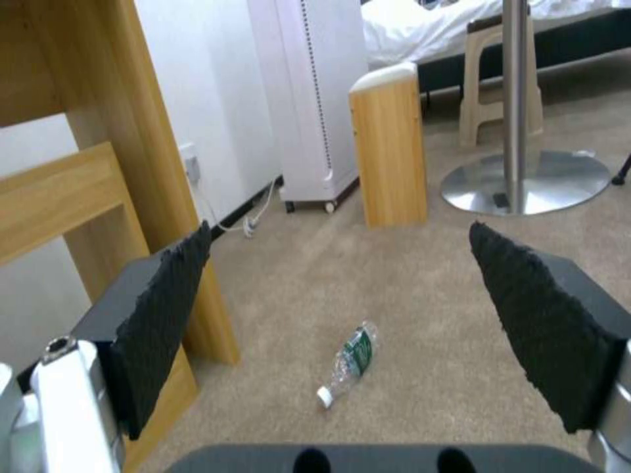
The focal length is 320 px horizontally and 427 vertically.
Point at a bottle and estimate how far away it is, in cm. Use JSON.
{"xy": [349, 361], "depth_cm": 68.0}
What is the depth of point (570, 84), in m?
2.144
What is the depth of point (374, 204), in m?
1.232
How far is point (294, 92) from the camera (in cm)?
138.0
